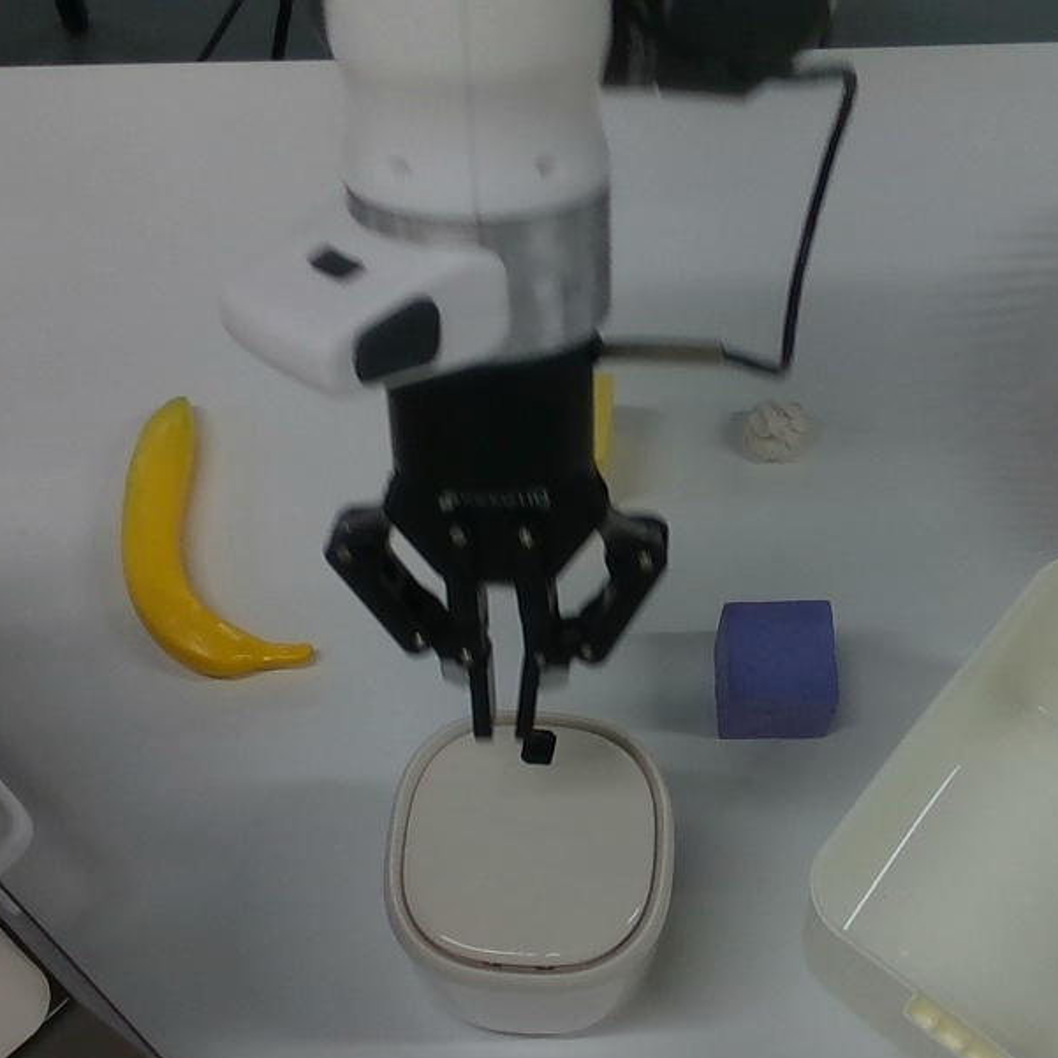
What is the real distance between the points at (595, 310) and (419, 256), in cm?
6.6
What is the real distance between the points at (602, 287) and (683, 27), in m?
0.096
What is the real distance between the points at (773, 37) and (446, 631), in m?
0.246
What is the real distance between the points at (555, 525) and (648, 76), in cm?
16.3
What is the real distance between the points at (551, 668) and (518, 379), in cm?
13.8
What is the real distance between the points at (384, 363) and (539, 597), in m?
0.135
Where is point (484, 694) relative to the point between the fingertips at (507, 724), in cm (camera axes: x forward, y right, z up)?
-1.2, -0.8, 1.3
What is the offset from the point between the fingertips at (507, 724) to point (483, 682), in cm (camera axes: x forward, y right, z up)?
-2.1, -0.8, 1.8
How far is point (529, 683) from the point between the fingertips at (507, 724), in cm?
3.4
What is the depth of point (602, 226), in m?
0.508
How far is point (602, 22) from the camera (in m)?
0.472
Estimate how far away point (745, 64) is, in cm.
54.9
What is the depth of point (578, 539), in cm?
58.2
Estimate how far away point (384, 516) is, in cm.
58.3
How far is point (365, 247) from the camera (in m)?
0.494
